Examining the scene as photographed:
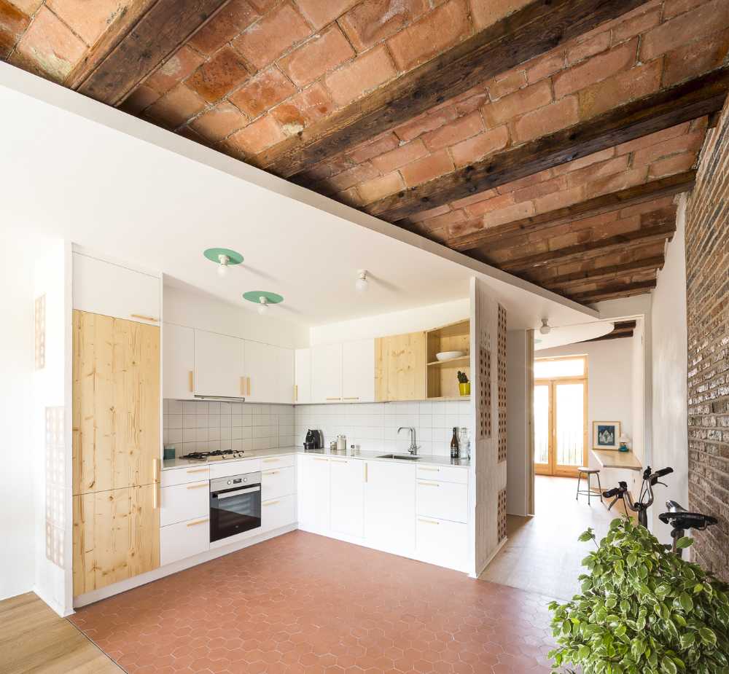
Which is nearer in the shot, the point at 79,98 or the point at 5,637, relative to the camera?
the point at 79,98

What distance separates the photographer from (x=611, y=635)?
1304mm

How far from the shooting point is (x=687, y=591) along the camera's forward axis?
1.32 meters

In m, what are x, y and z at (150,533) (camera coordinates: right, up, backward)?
(-1.67, -1.53, -3.43)

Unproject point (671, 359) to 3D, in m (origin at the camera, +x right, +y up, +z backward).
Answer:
(2.30, -0.17, -3.29)

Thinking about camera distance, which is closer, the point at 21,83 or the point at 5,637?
the point at 21,83

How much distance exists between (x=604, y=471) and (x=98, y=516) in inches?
312

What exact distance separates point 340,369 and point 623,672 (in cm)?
400

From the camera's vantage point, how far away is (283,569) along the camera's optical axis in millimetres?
3742

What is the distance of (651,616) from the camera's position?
4.28 ft

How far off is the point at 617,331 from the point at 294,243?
643 centimetres

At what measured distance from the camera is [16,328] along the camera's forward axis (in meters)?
3.38

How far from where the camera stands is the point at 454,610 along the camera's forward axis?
9.89ft

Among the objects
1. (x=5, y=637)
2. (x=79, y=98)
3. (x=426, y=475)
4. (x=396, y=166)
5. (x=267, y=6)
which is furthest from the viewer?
(x=426, y=475)

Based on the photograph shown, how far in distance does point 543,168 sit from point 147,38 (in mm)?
1785

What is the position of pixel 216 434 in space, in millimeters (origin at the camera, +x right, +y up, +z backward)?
(-1583, -1043, -4695)

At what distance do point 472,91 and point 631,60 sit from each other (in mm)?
561

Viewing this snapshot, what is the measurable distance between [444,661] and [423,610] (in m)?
0.58

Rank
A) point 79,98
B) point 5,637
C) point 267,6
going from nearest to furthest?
1. point 267,6
2. point 79,98
3. point 5,637

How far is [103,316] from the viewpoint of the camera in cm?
327

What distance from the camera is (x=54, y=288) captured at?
3.16 metres

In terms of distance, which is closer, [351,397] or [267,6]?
[267,6]

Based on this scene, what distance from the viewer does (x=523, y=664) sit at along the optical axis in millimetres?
2430
